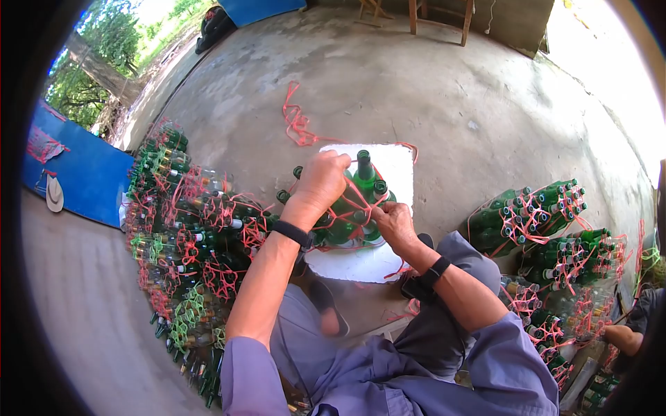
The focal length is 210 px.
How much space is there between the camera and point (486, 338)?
226mm

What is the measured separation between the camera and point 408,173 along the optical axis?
0.673 m

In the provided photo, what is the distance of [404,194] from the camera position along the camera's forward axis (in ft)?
2.153

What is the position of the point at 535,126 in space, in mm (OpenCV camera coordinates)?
(1097, -481, 814)

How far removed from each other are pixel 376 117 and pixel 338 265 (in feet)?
2.478

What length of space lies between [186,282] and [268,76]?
1.475 metres

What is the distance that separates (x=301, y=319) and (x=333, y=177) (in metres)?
0.344

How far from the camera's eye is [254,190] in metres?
1.033

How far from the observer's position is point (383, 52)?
1.136 meters

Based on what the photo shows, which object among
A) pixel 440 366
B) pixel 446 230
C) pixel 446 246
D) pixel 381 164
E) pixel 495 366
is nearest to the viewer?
pixel 495 366

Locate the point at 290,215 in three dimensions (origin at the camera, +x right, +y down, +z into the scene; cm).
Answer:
(-9.1, 1.1, 33.4)

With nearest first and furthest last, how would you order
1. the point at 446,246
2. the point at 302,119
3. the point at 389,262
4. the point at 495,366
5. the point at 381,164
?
1. the point at 495,366
2. the point at 446,246
3. the point at 389,262
4. the point at 381,164
5. the point at 302,119

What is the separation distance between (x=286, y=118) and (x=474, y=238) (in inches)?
44.56

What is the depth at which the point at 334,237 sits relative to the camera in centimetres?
51.3

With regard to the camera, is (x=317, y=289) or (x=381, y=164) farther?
(x=317, y=289)

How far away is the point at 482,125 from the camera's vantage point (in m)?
0.873

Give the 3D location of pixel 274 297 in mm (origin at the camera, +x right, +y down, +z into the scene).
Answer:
(-107, 132, 283)

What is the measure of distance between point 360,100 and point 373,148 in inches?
20.09

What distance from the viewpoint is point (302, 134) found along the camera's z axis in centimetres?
105.8

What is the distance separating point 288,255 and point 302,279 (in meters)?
0.538

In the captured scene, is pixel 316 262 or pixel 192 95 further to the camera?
pixel 192 95

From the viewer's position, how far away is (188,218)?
0.941 metres

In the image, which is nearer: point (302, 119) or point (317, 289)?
point (317, 289)
